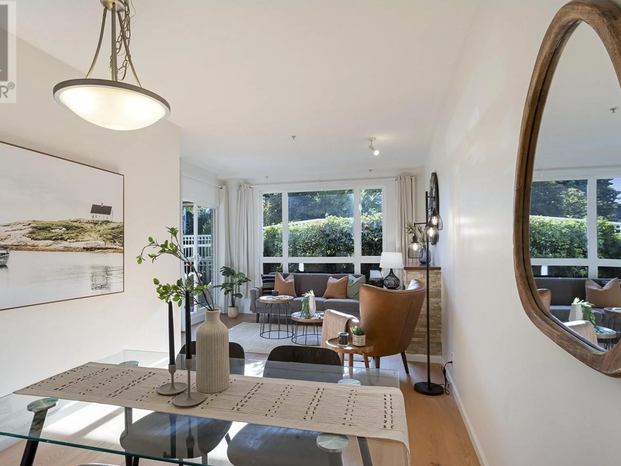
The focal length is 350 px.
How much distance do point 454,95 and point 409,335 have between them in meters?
2.21

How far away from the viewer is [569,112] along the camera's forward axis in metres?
1.02

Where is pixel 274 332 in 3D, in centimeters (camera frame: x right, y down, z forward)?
(-59, 162, 555)

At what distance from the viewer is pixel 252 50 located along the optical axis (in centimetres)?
258

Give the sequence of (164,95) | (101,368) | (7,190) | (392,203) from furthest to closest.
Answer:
(392,203) → (164,95) → (7,190) → (101,368)

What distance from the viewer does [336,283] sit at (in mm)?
6176

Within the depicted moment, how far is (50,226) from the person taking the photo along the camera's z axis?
2.48 meters

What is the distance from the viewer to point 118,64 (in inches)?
109

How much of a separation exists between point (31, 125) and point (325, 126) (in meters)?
2.84

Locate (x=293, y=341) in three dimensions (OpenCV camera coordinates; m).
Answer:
(-0.26, 1.59, 5.03)

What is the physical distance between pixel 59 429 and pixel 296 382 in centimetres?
89

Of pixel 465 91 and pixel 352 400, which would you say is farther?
pixel 465 91

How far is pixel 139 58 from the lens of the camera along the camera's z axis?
2.66m

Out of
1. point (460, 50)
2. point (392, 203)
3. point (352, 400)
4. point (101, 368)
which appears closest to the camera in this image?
point (352, 400)

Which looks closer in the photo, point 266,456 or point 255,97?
point 266,456

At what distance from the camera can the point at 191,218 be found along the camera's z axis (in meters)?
6.28

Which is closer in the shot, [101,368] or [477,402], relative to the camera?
[101,368]

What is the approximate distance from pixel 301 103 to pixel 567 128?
2853mm

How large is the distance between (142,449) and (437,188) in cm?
415

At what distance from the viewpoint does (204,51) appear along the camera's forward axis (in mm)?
2594

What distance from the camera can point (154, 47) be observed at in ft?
8.26

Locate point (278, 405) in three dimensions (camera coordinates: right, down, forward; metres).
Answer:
(-0.12, 0.64, 1.27)

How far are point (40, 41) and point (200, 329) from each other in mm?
2504
